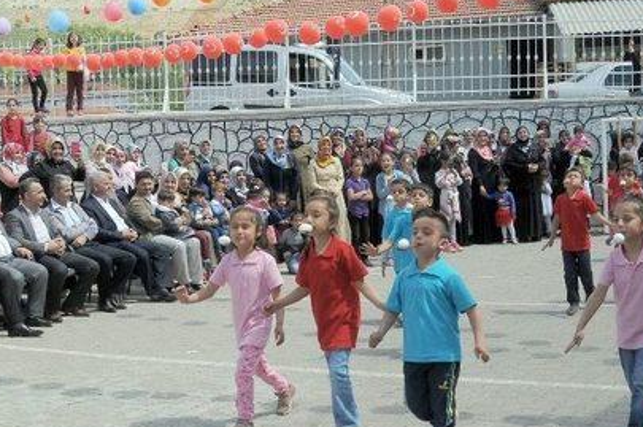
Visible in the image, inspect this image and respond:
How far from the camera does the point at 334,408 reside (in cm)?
766

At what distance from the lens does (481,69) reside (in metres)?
24.1

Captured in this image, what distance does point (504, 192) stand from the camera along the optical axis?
20561 millimetres

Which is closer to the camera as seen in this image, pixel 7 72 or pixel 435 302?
pixel 435 302

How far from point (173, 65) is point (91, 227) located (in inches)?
416

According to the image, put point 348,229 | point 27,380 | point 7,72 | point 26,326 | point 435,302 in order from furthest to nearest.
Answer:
point 7,72 → point 348,229 → point 26,326 → point 27,380 → point 435,302

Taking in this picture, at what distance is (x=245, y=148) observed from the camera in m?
23.3

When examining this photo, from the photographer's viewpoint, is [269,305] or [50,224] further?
[50,224]

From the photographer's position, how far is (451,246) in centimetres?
1254

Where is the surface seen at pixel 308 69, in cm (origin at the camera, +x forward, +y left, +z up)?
(2428, 24, 270)

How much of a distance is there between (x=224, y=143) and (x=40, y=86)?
11.4 feet

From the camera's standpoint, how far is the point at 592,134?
23.1 metres

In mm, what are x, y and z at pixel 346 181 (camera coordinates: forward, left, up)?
(18769, -368, 459)

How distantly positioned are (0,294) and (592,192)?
42.6 feet

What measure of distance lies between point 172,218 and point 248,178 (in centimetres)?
305

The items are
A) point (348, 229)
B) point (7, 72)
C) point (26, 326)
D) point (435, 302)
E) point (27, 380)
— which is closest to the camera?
point (435, 302)

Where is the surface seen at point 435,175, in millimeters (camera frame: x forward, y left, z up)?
(19829, -1751, 584)

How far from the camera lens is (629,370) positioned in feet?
23.9

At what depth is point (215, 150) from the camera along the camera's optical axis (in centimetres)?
2337

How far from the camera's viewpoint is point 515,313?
12.8m

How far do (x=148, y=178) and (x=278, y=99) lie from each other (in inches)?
365

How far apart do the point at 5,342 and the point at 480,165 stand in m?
10.5

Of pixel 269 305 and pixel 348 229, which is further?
pixel 348 229
